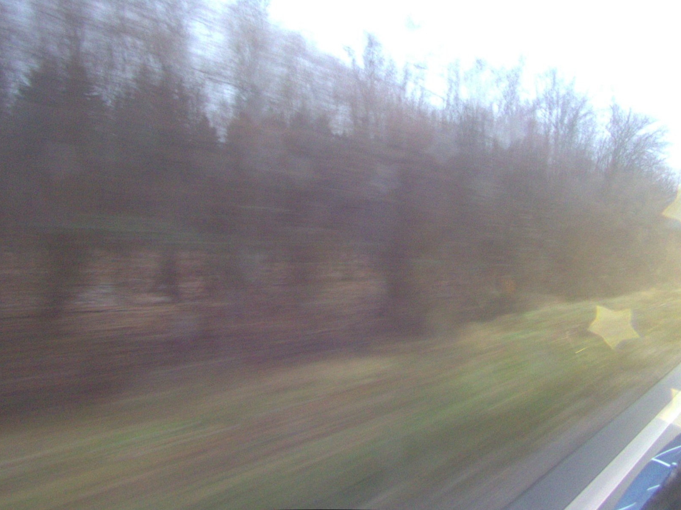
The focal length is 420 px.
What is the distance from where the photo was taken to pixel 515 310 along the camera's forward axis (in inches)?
496

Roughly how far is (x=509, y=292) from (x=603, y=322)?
3364 millimetres

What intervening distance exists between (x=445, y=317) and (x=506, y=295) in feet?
9.02

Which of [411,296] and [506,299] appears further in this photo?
[506,299]

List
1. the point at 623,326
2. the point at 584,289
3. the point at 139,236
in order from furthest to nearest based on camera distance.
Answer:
the point at 584,289
the point at 623,326
the point at 139,236

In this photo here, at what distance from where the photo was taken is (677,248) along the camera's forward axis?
3020 centimetres

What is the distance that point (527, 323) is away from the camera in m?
9.86

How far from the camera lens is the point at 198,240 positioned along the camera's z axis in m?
5.65

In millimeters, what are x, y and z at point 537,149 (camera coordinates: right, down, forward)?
(7228, -3750, 15794)

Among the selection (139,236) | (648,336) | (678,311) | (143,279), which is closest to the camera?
(139,236)

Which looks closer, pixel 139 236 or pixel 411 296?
pixel 139 236

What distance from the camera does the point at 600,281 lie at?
57.4 feet

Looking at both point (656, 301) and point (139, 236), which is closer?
point (139, 236)

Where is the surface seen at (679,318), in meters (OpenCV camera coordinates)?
(7.93, 1.43, 10.20)

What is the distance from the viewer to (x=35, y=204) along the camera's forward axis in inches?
344

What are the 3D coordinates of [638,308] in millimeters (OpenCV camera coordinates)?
(8510, 1482, 12443)

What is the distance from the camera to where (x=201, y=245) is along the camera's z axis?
5.69 meters

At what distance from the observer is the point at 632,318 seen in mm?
10006

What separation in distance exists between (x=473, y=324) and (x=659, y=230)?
2494 cm

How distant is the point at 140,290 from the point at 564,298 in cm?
1310

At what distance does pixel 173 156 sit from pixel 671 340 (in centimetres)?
906

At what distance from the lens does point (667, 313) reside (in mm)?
10628

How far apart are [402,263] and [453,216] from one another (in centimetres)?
236
